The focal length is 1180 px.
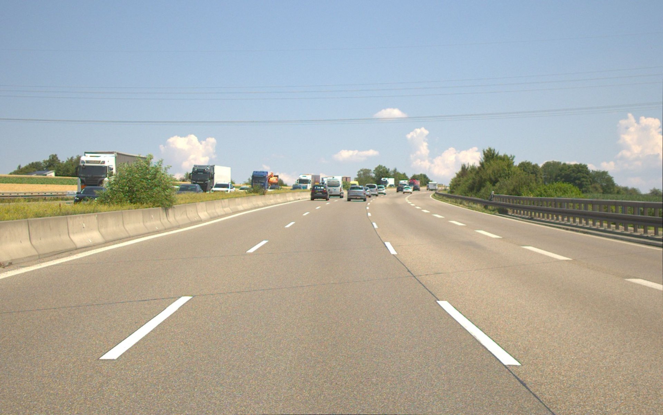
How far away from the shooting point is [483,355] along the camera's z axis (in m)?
11.0

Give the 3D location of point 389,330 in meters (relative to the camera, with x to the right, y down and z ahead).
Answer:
(0.65, 1.37, 12.89)

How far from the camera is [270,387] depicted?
360 inches

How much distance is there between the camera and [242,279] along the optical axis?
20.1 meters

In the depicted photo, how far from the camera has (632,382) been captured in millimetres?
9572

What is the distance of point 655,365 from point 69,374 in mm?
5110

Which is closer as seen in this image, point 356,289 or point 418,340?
point 418,340

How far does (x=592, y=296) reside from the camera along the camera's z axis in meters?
17.5

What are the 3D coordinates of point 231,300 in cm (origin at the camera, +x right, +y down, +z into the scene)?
(-134, 132, 1619)

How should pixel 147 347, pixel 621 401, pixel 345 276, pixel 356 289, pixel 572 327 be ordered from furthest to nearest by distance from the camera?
pixel 345 276 > pixel 356 289 > pixel 572 327 > pixel 147 347 > pixel 621 401

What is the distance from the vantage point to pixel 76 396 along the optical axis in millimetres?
8689

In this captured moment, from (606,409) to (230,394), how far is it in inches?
108

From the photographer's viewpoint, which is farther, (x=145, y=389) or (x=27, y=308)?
(x=27, y=308)

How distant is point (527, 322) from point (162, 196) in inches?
1190

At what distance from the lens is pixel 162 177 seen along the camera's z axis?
4375 centimetres

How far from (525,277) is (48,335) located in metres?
11.0

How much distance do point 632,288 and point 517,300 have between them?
3.08 meters

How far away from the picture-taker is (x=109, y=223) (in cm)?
3193

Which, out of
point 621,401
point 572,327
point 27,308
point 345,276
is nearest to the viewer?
point 621,401

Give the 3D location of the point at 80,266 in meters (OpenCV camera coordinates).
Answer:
(-4.72, 1.19, 22.41)

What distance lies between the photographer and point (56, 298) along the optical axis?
1609 centimetres

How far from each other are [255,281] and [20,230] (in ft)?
21.2
